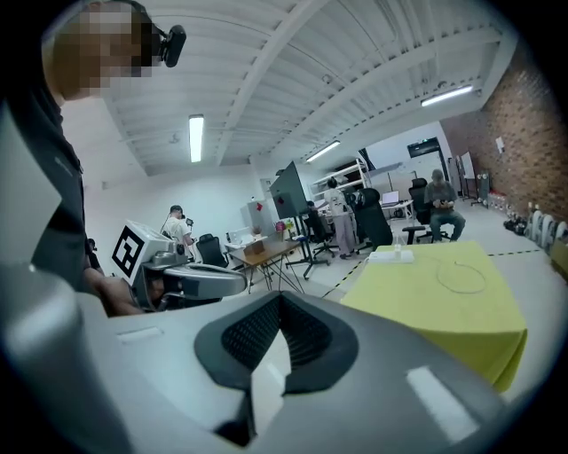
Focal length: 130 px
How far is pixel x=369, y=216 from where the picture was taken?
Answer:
About 113 centimeters.
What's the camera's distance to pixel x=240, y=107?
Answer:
Roughly 152 centimeters.
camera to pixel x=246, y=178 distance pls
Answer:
Around 341 centimeters.
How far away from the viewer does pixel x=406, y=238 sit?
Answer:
Around 220 centimeters.
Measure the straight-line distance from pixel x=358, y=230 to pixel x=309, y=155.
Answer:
Somewhere around 320 centimeters.
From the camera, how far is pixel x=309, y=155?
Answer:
It's about 434 centimeters away.
